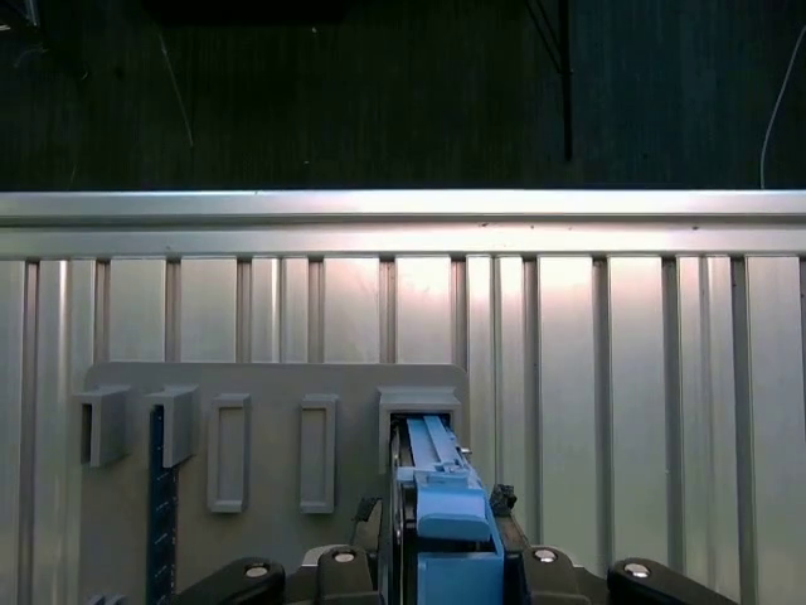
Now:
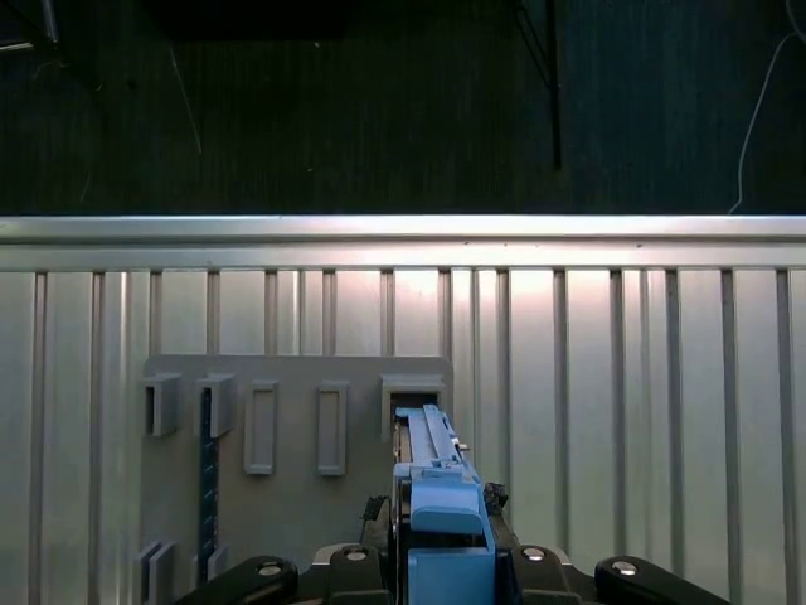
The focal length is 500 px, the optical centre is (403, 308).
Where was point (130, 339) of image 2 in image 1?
[70, 344]
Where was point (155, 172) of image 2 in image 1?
[144, 165]
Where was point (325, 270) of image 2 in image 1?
[311, 258]
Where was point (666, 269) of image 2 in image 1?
[731, 255]
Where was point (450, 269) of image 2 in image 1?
[465, 256]
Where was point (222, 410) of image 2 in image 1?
[179, 433]
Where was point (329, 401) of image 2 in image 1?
[313, 420]
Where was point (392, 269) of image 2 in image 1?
[393, 256]
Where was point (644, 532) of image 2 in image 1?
[706, 582]
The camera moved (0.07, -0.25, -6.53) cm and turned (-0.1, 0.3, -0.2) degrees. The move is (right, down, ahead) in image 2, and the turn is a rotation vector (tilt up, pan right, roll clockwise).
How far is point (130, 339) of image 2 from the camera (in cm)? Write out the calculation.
In image 1: (70, 344)
Lens distortion: small
Corrected for the turn = (70, 344) rotated by (0.1, -0.3, 0.2) degrees = (66, 342)
Disparity in x = 66 - 130 = -64 px
Pixels from centre = 66 - 403 = -337 px
Depth = (focal length * move right - pixels from centre * move ahead) / disparity = (500 * 0.07 - (-337) * (-6.53)) / (-64) = (35 - 2200.61) / (-64) = -2165.61 / (-64) = 33.8 cm
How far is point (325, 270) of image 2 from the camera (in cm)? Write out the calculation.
In image 1: (311, 258)
Lens distortion: small
Corrected for the turn = (311, 258) rotated by (0.1, -0.3, 0.2) degrees = (308, 257)
Disparity in x = 308 - 325 = -17 px
Pixels from centre = 308 - 403 = -95 px
Depth = (focal length * move right - pixels from centre * move ahead) / disparity = (500 * 0.07 - (-95) * (-6.53)) / (-17) = (35 - 620.35) / (-17) = -585.35 / (-17) = 34.4 cm
